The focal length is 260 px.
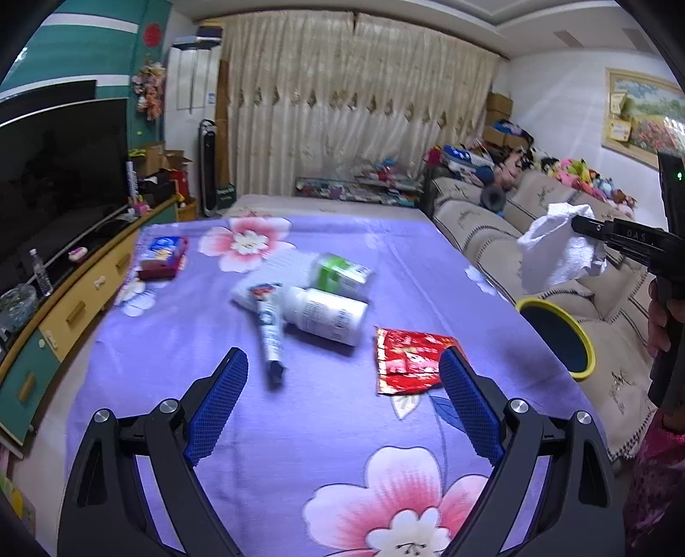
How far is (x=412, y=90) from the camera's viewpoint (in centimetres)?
216.2

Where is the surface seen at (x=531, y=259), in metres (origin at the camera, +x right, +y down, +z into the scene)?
(0.194, -0.022, 0.214)

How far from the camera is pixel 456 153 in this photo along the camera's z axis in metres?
2.017

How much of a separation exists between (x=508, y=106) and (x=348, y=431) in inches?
131.21

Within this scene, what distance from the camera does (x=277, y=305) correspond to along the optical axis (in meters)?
0.259

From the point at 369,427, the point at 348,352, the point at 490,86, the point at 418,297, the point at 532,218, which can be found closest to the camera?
the point at 369,427

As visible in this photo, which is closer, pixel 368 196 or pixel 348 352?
pixel 348 352

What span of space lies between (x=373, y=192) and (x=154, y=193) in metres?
1.997

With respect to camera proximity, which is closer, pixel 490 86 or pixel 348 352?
pixel 348 352

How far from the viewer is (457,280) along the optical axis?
41.3cm

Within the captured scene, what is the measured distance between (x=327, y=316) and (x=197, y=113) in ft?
8.464

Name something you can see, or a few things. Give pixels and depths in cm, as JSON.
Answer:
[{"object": "beige sofa", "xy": [492, 231], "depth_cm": 146.1}, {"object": "bin", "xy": [556, 334], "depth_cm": 45.9}, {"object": "red wrapper", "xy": [407, 360], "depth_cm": 25.7}, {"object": "small box", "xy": [160, 256], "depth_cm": 32.2}, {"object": "tissue", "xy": [556, 253], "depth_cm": 19.7}, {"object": "green-labelled bottle", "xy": [340, 274], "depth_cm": 30.7}]

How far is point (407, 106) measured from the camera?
89.93 inches

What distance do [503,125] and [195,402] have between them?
298.0 centimetres

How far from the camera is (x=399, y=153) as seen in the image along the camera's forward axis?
262.6cm

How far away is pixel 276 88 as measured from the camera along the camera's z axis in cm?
211.2

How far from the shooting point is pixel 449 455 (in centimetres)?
17.6

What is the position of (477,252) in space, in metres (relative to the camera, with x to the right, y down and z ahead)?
(0.853, -0.183, 1.475)
